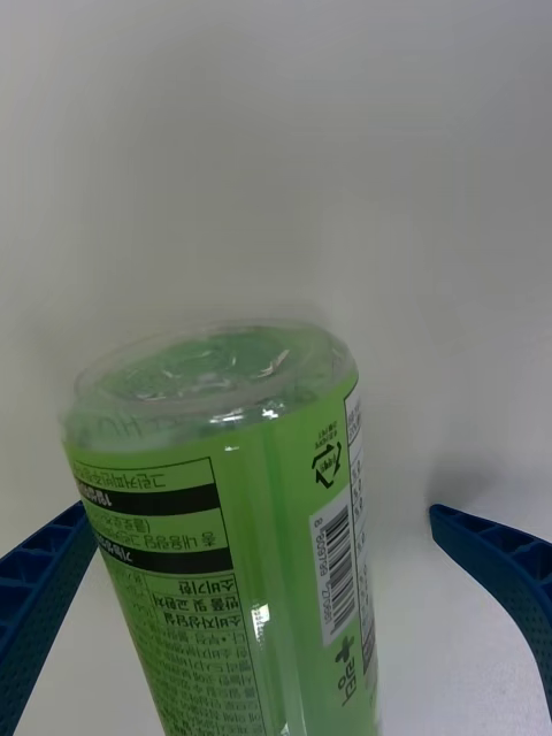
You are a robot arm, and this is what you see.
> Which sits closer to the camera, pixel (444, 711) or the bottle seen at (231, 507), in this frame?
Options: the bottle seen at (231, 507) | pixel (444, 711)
the bottle seen at (231, 507)
